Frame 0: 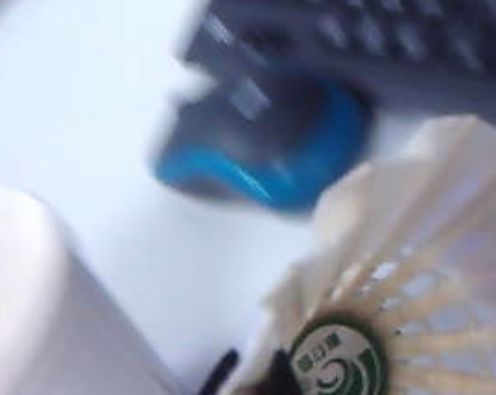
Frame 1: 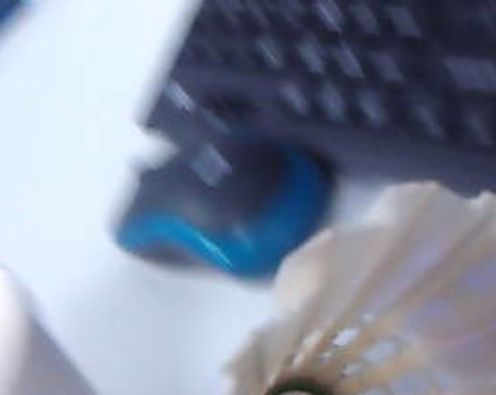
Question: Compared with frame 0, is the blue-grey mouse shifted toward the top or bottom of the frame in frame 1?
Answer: Bottom

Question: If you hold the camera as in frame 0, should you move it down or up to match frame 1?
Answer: Up

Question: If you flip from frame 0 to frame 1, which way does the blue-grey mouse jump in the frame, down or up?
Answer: Down

